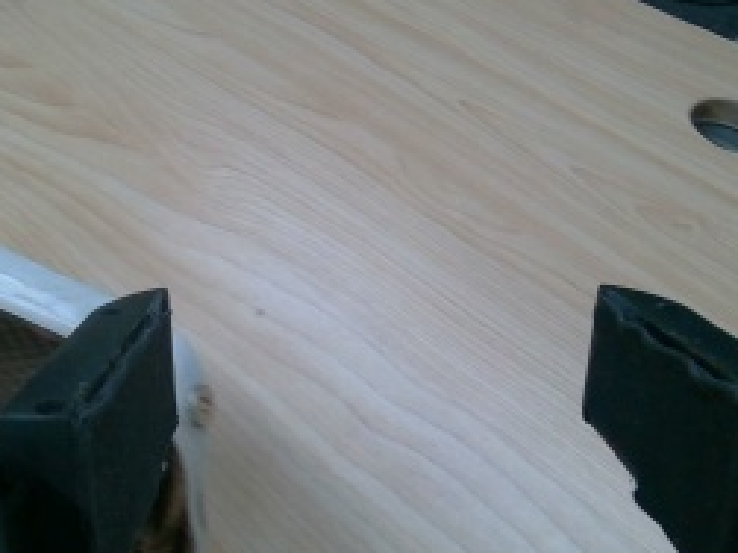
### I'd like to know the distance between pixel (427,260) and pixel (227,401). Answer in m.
0.114m

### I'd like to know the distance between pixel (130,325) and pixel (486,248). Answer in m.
0.242m

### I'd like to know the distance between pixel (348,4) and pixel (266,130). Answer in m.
0.140m

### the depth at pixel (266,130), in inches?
13.7in

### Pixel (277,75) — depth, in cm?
38.0cm

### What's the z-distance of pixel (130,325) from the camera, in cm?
8.4cm

